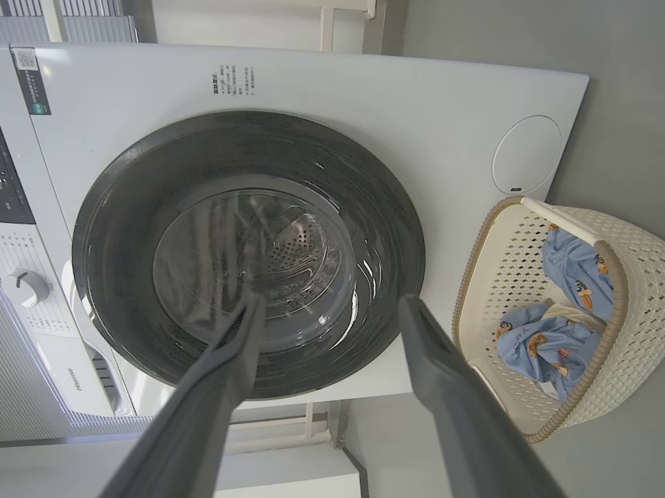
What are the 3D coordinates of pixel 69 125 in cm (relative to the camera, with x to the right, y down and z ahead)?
(-28.5, -13.4, 35.5)

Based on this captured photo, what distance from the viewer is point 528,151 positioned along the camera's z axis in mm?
472

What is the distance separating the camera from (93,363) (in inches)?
20.28

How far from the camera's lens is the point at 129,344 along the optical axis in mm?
474

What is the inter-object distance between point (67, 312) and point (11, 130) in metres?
0.251

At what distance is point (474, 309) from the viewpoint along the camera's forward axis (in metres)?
0.556

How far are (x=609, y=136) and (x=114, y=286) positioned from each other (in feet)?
2.184

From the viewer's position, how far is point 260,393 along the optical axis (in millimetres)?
571

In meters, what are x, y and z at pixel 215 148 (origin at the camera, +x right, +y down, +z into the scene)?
(-0.123, -0.106, 0.357)

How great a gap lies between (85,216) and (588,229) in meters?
0.526

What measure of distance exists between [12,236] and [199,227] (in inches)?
8.81

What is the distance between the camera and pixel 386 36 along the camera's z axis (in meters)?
1.038

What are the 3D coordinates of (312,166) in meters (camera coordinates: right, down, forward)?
(-0.023, -0.095, 0.392)

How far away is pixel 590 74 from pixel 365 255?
39.4 centimetres

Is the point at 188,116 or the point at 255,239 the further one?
the point at 255,239

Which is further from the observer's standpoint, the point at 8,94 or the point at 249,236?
the point at 249,236

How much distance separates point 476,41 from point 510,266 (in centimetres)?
50.6

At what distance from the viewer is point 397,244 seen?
18.23 inches

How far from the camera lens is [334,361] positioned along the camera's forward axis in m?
0.565

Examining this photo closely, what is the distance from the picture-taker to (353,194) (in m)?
0.419

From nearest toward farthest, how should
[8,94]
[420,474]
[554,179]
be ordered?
[8,94], [554,179], [420,474]

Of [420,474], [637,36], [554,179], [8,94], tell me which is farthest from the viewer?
[420,474]

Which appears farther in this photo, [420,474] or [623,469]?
[420,474]
